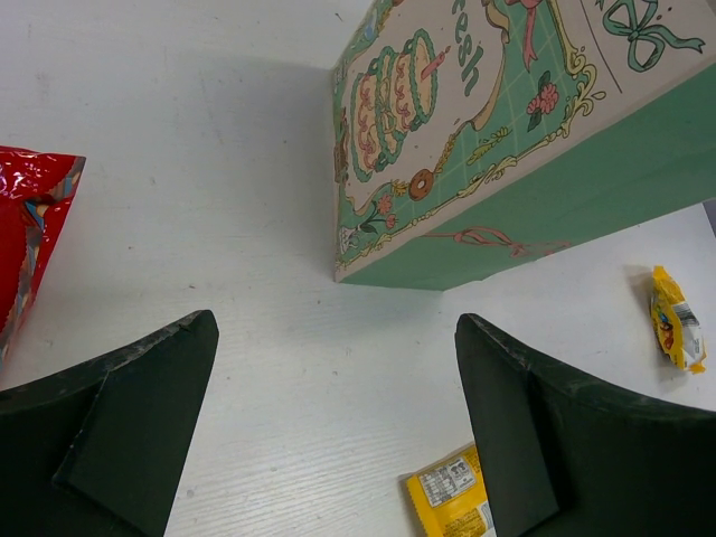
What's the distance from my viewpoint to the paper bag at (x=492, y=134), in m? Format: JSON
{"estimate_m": 0.213}
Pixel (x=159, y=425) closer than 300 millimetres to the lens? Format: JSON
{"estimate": true}
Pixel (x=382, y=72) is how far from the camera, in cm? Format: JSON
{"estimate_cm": 31.8}
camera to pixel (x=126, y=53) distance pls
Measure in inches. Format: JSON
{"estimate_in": 13.0}
